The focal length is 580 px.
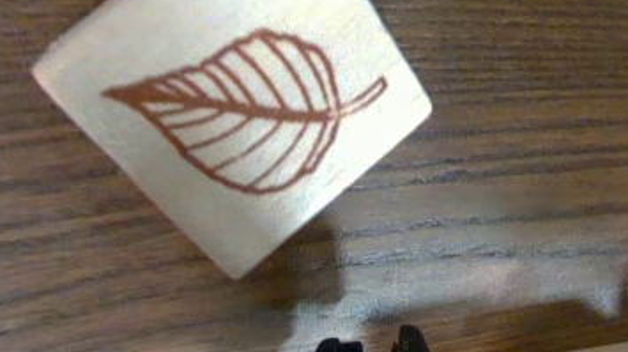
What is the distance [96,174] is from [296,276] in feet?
0.124

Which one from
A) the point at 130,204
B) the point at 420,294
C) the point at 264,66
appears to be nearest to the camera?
the point at 264,66

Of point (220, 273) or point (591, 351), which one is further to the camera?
point (591, 351)

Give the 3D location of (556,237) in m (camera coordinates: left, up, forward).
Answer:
(-0.052, -0.013, 0.121)

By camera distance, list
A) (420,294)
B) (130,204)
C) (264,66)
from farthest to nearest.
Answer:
(420,294), (130,204), (264,66)

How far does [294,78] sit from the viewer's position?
6.1 cm

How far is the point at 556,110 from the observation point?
0.365 ft

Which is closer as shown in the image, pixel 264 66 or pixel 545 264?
pixel 264 66

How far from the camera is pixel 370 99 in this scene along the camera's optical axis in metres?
0.064

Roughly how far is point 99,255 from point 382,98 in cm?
5.4

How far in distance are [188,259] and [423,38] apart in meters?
0.055

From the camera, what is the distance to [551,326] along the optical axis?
5.03 inches

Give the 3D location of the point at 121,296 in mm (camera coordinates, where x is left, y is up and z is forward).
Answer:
(31, -19, 95)

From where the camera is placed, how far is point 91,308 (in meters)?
0.094

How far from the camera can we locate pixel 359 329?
4.38 inches

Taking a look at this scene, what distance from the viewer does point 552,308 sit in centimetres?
12.7

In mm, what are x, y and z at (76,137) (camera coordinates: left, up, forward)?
(34, 6, 86)

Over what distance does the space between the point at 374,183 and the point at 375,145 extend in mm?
37

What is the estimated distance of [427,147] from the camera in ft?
0.343

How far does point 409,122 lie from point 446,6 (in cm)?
4.0

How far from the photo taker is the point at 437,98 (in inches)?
4.03

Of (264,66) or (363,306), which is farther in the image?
(363,306)

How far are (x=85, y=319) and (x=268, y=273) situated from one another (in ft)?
0.098
